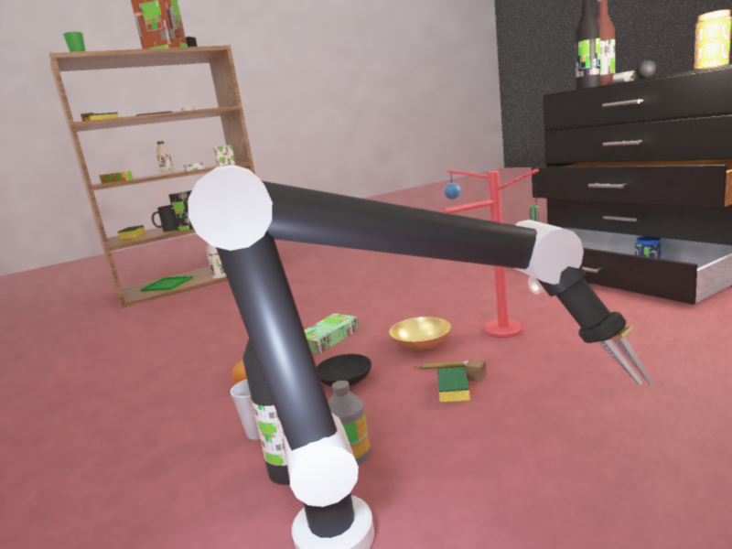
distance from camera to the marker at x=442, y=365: 120 centimeters
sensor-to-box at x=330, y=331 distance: 142 centimeters
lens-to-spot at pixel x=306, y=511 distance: 70 centimeters
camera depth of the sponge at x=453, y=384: 106 centimeters
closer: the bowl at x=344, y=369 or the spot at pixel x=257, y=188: the spot at pixel x=257, y=188
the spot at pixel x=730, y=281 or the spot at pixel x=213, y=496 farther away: the spot at pixel x=730, y=281
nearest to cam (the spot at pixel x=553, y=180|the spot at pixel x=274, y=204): the spot at pixel x=274, y=204
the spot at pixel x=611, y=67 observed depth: 178 centimeters
